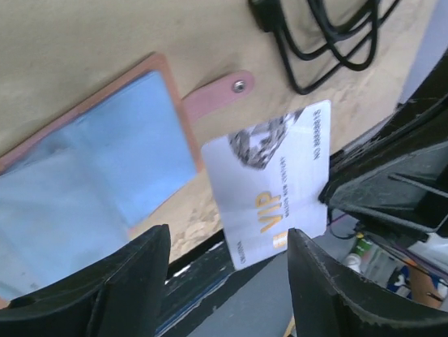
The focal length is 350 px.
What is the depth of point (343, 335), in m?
0.063
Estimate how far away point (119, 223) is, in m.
0.231
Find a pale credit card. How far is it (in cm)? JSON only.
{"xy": [265, 161], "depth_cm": 13.7}
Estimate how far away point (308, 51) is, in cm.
32.7
